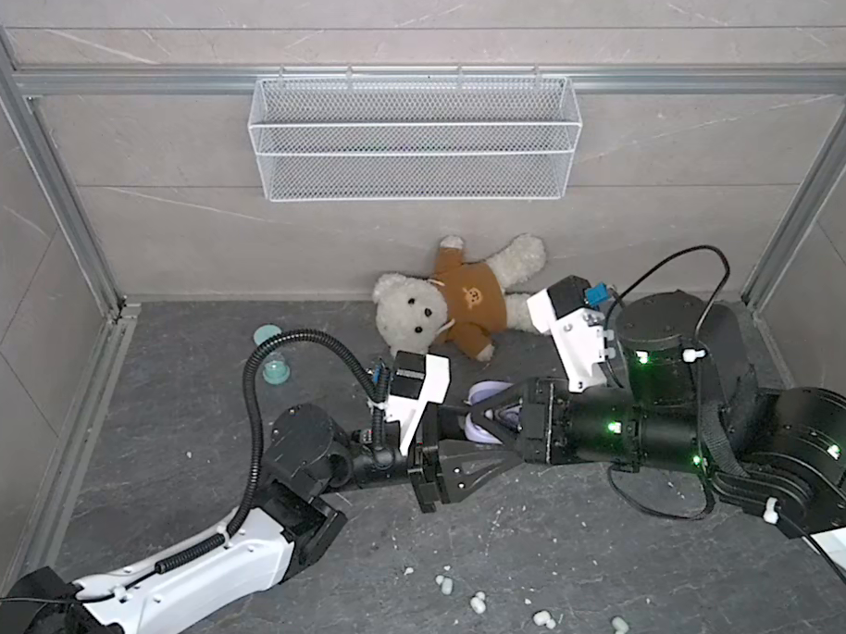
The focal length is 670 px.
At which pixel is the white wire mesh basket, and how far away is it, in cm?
(302, 133), 91.9 cm
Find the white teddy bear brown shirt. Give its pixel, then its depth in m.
(413, 314), 1.089 m
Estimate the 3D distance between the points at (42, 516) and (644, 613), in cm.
87.4
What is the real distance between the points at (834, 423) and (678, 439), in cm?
9.0
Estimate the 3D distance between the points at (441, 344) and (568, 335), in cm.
61.3
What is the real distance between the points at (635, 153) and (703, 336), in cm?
74.9
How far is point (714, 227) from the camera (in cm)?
114.7
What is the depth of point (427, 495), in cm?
60.1
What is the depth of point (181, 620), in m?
0.508
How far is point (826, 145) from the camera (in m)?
1.027
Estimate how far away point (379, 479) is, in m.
0.624
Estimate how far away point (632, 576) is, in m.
0.908
